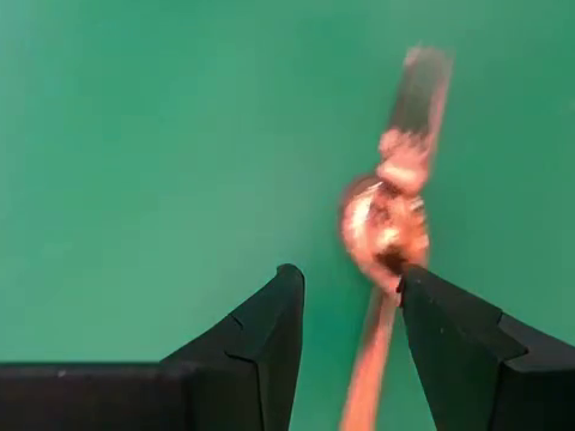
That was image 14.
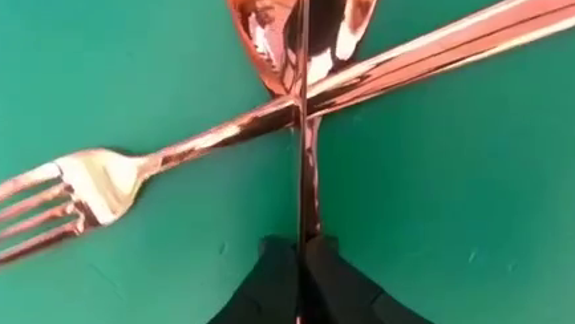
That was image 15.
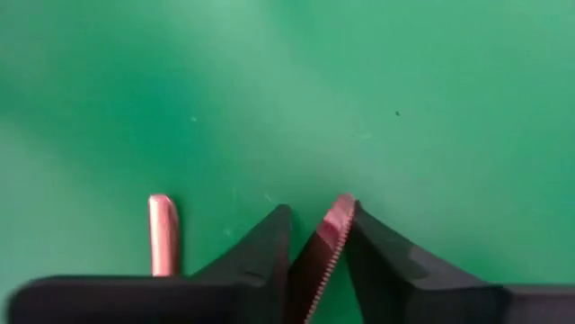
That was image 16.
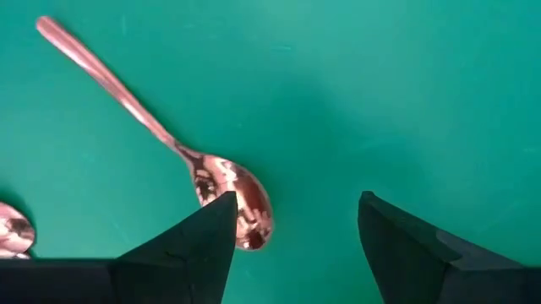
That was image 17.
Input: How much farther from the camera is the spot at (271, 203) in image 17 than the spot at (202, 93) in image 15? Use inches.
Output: 1.6
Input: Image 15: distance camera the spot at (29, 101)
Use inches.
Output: 4.0
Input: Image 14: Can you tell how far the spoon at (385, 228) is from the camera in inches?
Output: 6.6
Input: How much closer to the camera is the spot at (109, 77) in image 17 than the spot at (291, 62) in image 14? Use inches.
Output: 2.2
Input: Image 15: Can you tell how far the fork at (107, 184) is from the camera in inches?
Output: 4.0
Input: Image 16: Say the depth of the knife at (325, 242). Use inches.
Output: 3.6
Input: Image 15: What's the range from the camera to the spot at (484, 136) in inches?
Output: 3.9
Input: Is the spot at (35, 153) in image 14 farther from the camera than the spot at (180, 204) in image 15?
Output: Yes.
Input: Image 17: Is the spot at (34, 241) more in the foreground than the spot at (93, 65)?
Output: No.
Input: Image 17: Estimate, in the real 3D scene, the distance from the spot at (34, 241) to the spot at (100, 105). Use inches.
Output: 3.8
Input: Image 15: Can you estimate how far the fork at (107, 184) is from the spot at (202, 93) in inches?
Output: 1.3
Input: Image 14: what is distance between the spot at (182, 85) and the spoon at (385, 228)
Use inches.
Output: 4.7
